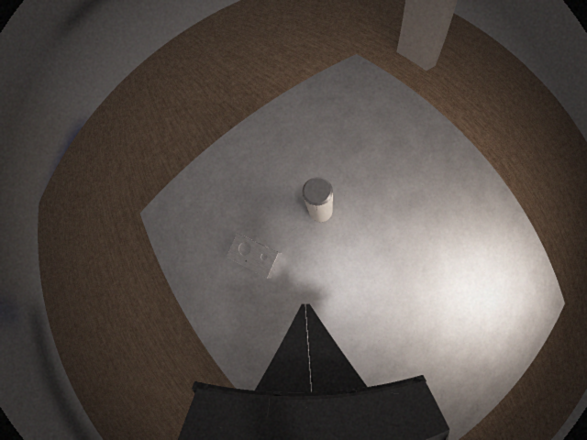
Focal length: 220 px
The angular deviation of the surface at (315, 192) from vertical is 90°.
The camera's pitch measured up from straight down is 17°.
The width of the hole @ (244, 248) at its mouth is 0.03 metres.
